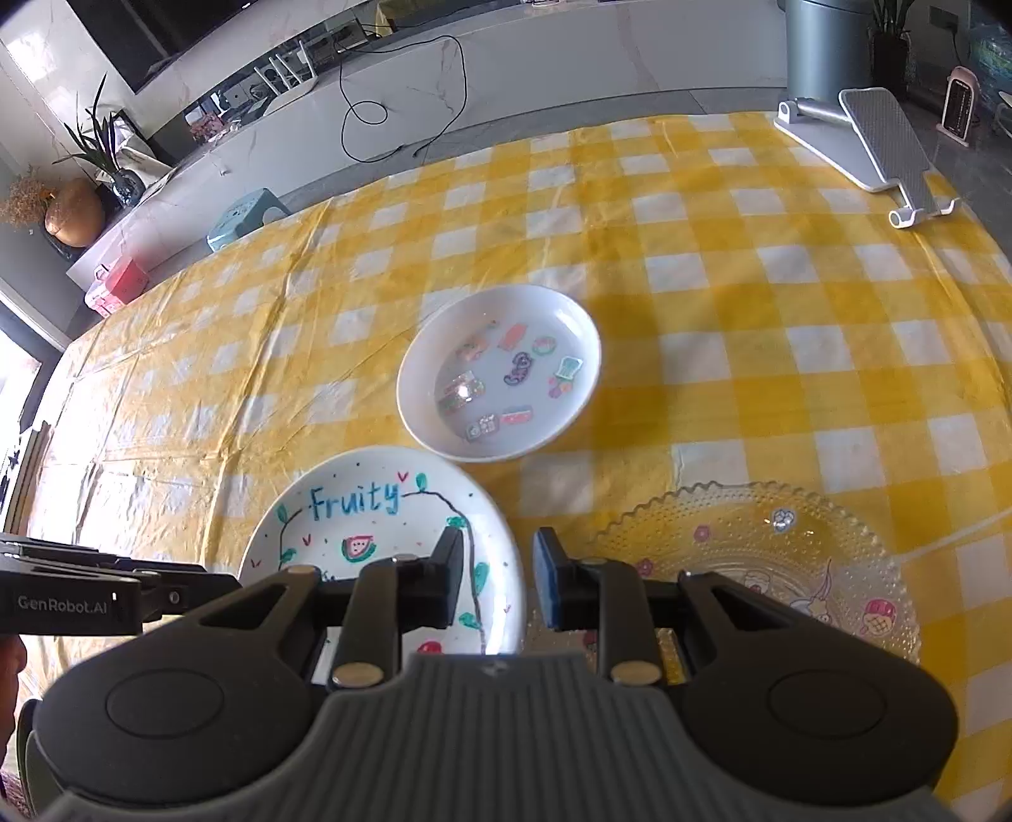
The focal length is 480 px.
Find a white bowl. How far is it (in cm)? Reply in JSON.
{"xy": [500, 372], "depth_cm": 22.6}
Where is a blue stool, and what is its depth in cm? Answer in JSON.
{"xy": [244, 217], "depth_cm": 109.1}
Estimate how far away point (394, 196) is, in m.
0.35
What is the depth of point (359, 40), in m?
1.11
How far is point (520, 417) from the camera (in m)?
0.21
